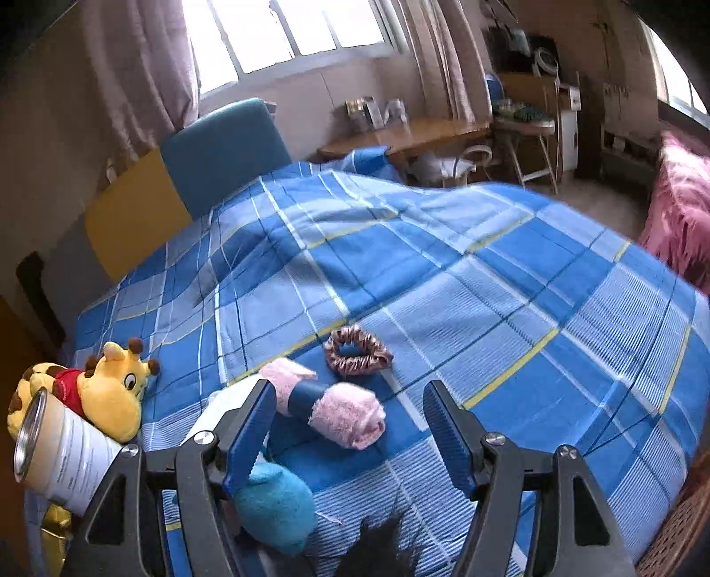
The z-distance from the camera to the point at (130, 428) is 24 cm.
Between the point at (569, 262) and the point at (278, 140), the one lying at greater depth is the point at (278, 140).
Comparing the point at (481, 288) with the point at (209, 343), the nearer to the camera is the point at (481, 288).
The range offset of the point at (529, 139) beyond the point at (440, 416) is 106 cm.
